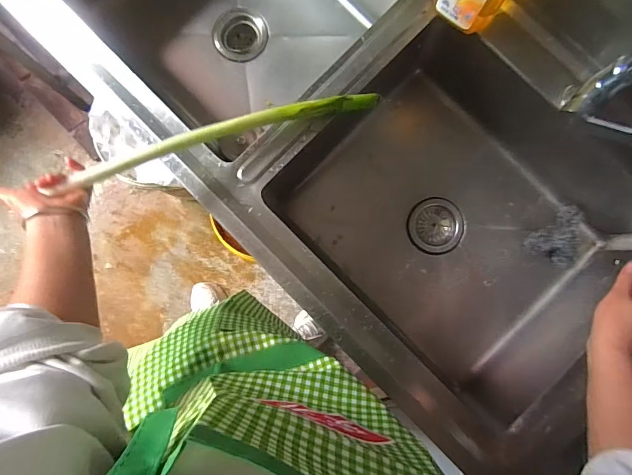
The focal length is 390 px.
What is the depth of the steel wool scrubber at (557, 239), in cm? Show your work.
Edges: (574, 205), (545, 257)
Real span: about 11.0 cm
Span in pixels = sqrt((574 - 545)^2 + (257 - 205)^2) = 60 px
Distance from the camera = focal length * real span / span in pixels = 390 * 11.0 / 60 = 71.5 cm
